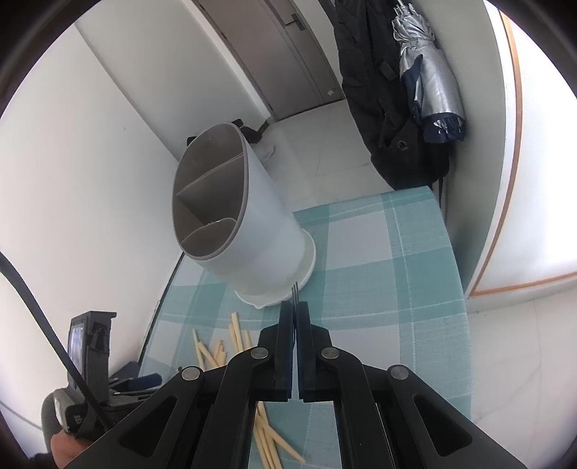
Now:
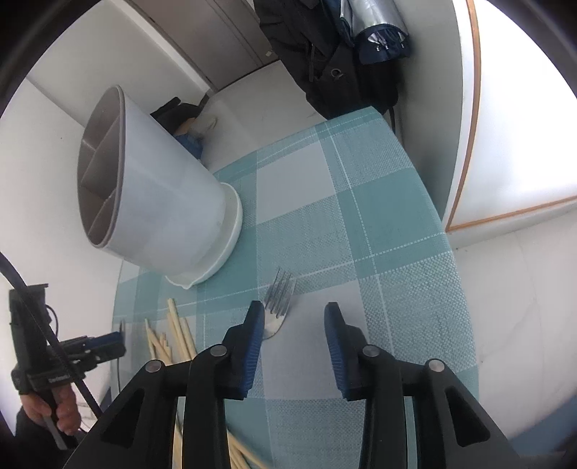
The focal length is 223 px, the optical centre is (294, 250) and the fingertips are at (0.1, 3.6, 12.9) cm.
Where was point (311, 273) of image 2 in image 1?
[366, 314]
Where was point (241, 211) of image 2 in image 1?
[315, 255]
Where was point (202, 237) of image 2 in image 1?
[284, 271]
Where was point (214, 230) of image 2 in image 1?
[293, 267]
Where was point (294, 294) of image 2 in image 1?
[351, 328]
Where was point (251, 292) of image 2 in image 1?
[316, 321]
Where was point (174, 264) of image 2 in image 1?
[258, 286]
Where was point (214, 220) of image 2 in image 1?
[295, 260]
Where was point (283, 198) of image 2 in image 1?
[350, 253]
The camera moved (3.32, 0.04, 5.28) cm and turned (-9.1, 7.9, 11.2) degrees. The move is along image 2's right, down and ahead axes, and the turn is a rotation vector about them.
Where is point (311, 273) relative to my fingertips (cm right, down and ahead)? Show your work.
Same point in image 1: (366, 314)
Lens distortion: too large to triangulate
Depth by eye ≈ 14.6 cm
Right of the camera = (x - centre x) * depth / focal length = (311 - 294) * 14.6 / 223 = 1.1 cm
Down from the camera = (y - centre y) * depth / focal length = (273 - 250) * 14.6 / 223 = 1.5 cm
Offset = (right, down, depth) - fingertips = (1.1, 1.5, 14.6) - (0.1, 3.6, 12.9) = (1.0, -2.1, 1.7) cm
Between the fingers? no
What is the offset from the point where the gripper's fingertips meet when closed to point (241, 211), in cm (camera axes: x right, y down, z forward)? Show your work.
Same point in image 1: (315, 255)
Lens distortion: small
With the camera's turn undone = (315, 255) rotated by (9.1, -7.9, -11.2) degrees = (281, 218)
Parallax in x = 281 - 241 = 40 px
Pixels from centre = 281 - 294 = -13 px
Depth = (focal length * move right - pixels from centre * move ahead) / parallax = (223 * 3.32 - (-13) * 5.28) / 40 = (740.36 - (-68.64)) / 40 = 809 / 40 = 20.2 cm
Right of the camera ≈ -4.9 cm
Down from the camera ≈ -3.7 cm
Offset = (right, down, depth) - fingertips = (-4.9, -3.7, 20.2) - (0.1, 3.6, 12.9) = (-5.0, -7.3, 7.3) cm
Between the fingers? no
